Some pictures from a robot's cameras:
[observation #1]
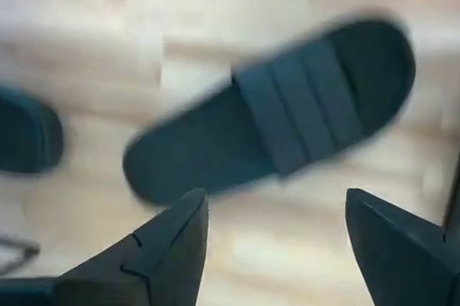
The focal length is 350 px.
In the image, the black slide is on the right.
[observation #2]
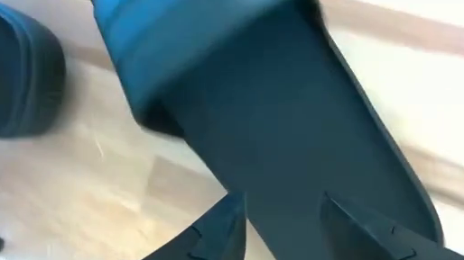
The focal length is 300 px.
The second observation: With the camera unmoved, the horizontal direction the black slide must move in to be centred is right.
